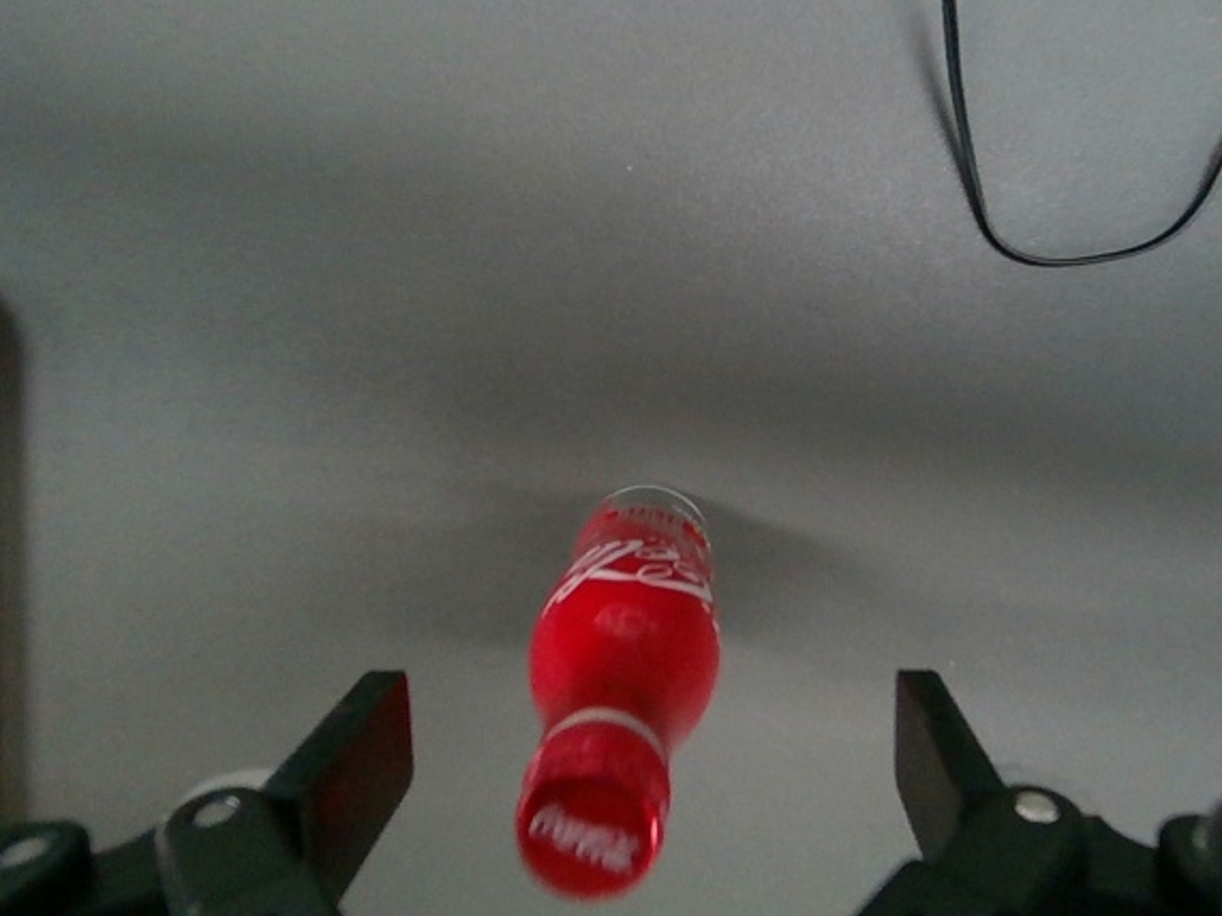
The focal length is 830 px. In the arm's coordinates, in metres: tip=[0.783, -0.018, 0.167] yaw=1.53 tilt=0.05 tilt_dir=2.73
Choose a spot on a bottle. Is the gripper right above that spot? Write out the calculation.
Bottle: pixel (625, 636)
Going straight down, the gripper lands at: (654, 591)
Offset right in the picture ≈ -0.007 m
Offset up in the picture ≈ -0.006 m
Picture right, in the arm's axes = (cos(yaw), sin(yaw)) = (cos(1.53), sin(1.53)) = (0.041, 0.999)
Picture up, in the arm's axes = (-sin(yaw), cos(yaw)) = (-0.999, 0.041)
Move = offset right · picture right + offset up · picture up = -0.007 · (0.041, 0.999) + (-0.006) · (-0.999, 0.041) = (0.006, -0.007) m
Goal = tip + move = (0.783, -0.018) + (0.006, -0.007) = (0.789, -0.025) m
Distance to move = √(0.006² + (-0.007)²) = 0.009 m
Lined up (within 0.02 m)? 0.009 < 0.02, so yes
